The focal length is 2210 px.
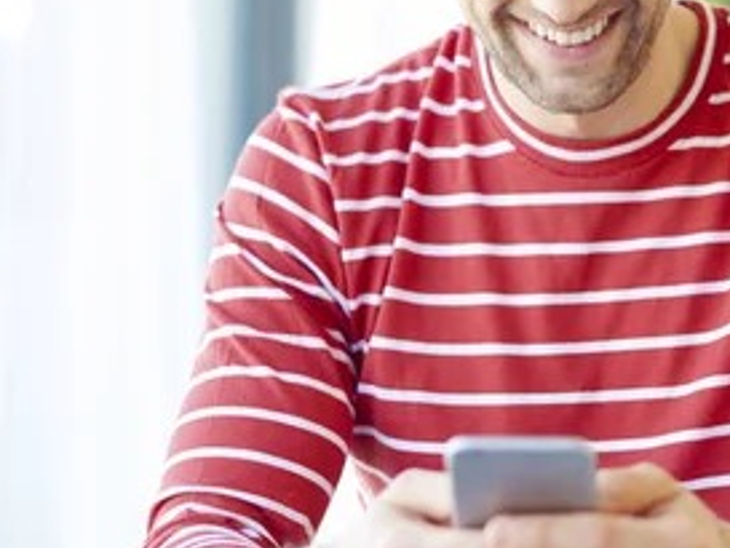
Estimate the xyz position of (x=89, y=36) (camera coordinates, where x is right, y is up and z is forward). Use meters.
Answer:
(-0.30, 0.26, 2.40)

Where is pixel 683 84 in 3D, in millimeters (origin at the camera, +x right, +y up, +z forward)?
(251, 149, 1729)

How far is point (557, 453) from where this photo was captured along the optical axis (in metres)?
1.19

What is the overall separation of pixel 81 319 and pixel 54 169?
0.18 metres

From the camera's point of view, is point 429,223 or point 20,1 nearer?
point 429,223

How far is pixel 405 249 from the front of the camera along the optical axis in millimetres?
1707

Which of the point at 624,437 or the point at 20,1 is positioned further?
the point at 20,1

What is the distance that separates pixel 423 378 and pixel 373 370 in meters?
0.04

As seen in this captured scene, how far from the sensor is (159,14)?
2.61 metres

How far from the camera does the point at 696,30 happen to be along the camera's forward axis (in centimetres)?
178

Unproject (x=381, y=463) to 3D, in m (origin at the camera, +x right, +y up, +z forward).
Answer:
(0.01, -0.15, 1.72)

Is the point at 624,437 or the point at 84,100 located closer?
the point at 624,437

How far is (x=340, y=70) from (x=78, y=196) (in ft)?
2.00

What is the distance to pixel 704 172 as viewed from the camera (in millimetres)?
1694

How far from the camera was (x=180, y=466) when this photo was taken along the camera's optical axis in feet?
5.34

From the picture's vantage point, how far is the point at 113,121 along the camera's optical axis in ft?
8.14

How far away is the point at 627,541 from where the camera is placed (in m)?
1.25

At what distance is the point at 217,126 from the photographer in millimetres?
2846

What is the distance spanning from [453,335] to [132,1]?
0.96m

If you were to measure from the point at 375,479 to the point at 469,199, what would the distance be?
0.23m

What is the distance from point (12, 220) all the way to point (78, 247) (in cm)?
17
